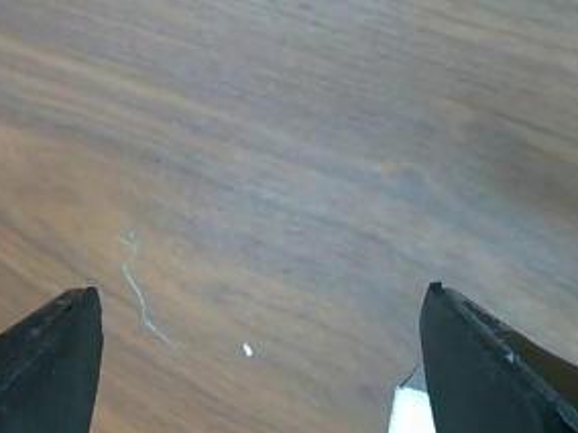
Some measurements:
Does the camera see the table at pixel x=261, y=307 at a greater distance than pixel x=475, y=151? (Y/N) Y
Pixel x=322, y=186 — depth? Approx. 30.7 cm
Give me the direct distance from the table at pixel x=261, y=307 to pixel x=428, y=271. Approx. 7.1 cm
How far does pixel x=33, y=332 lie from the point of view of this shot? Approx. 11.7 cm
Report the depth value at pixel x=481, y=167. Approx. 28.1 cm
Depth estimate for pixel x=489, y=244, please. Approx. 28.3 cm
